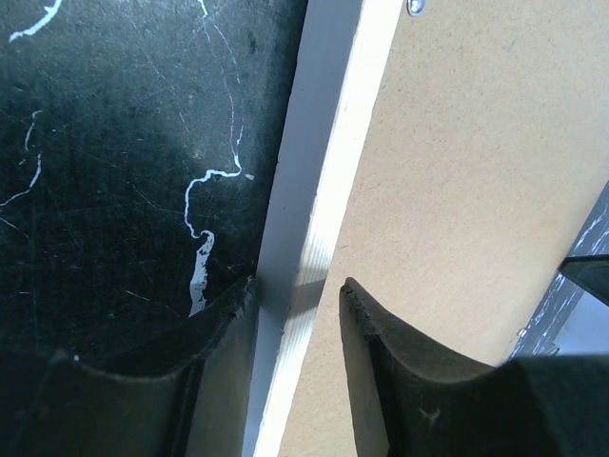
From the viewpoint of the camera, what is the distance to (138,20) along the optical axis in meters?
0.088

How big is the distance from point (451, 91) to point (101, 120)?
0.123m

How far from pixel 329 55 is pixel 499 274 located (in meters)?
0.232

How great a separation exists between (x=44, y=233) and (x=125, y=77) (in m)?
0.041

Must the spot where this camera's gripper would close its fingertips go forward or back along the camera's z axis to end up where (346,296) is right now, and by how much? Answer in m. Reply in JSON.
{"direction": "back", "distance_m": 0.032}

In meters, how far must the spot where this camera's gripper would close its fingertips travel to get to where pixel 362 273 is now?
0.040

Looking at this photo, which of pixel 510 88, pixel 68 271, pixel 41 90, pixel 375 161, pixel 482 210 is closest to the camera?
pixel 41 90

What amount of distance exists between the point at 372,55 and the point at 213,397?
0.091 metres

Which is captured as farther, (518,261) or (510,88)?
(518,261)

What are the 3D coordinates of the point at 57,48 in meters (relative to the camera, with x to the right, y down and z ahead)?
(-0.049, -0.036, 0.082)

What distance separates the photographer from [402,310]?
0.219 m

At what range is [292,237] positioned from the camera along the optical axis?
128mm

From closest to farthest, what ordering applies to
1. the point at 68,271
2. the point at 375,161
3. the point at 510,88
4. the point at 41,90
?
the point at 41,90
the point at 68,271
the point at 375,161
the point at 510,88

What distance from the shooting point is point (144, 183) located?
4.18 inches

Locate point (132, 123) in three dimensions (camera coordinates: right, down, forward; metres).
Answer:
(-0.041, -0.025, 0.098)

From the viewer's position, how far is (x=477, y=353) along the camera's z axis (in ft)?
1.116

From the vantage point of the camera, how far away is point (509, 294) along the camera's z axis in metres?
0.322

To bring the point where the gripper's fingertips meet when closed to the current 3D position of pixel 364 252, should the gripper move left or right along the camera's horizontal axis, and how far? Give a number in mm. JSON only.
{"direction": "right", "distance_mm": 28}

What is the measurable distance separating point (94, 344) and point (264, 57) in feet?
0.312

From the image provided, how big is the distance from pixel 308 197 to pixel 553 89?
0.545 ft

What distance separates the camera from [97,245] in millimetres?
106

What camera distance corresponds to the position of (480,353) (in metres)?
0.346

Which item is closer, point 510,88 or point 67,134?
point 67,134

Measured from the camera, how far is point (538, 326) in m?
0.553

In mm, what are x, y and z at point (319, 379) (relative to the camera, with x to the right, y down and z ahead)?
(7, 74, 202)

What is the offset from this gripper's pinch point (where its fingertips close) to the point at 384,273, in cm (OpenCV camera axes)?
(4.0, 0.2, 4.0)
